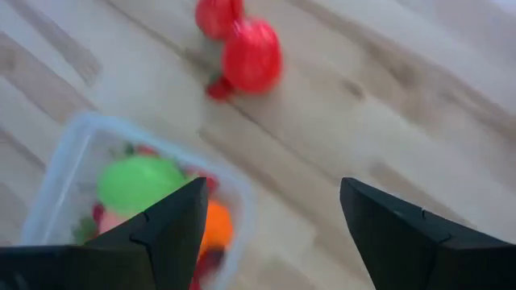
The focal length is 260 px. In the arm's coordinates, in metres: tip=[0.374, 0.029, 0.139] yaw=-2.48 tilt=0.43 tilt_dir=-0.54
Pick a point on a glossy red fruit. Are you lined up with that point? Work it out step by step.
Glossy red fruit: pixel (218, 12)
Going straight down, the gripper lands at: (293, 169)
Error right in the picture ~ -0.064 m
Error up in the picture ~ 0.140 m
Picture right, in the arm's axes = (cos(yaw), sin(yaw)) = (cos(-2.48), sin(-2.48)) = (-0.789, -0.614)
Picture up, in the arm's axes = (-sin(yaw), cos(yaw)) = (0.614, -0.789)
Move = error right * picture right + error up * picture up = -0.064 * (-0.789, -0.614) + 0.140 * (0.614, -0.789) = (0.136, -0.071) m
New position = tip + move = (0.374, 0.029) + (0.136, -0.071) = (0.510, -0.042) m
Length of the move = sqrt(0.136**2 + (-0.071)**2) = 0.153 m
Lined up (within 0.02 m)? 0.153 >= 0.02, so no
